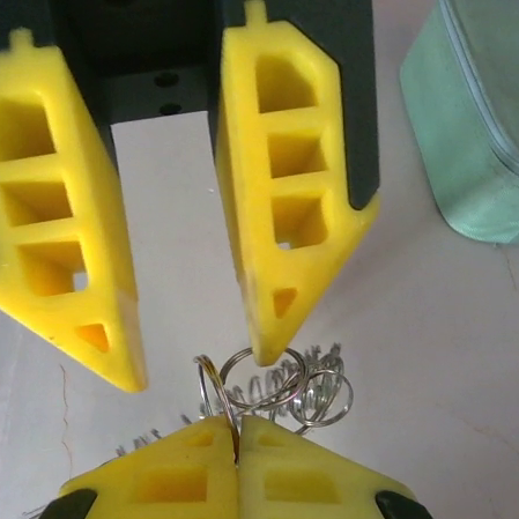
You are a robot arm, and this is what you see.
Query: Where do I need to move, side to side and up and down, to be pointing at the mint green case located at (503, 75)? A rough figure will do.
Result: Move 8 in to the right and 2 in up.
